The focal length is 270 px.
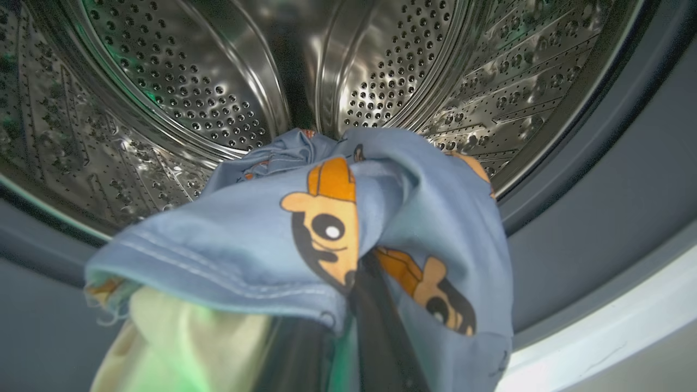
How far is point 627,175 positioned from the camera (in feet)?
0.379

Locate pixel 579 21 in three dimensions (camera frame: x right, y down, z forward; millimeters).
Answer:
(205, -149, 223)

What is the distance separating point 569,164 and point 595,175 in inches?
0.53

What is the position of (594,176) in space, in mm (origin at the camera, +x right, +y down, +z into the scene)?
(123, -6, 128)

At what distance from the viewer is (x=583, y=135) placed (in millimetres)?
133

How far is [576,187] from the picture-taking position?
0.444 feet

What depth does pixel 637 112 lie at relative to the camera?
114mm

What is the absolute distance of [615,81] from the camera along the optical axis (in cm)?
12.2

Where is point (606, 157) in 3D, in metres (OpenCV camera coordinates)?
(0.126, -0.015, 0.124)

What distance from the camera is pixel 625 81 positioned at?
0.118m

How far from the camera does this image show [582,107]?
142 millimetres

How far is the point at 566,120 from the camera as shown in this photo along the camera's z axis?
0.152 meters

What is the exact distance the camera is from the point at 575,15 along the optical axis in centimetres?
22.5
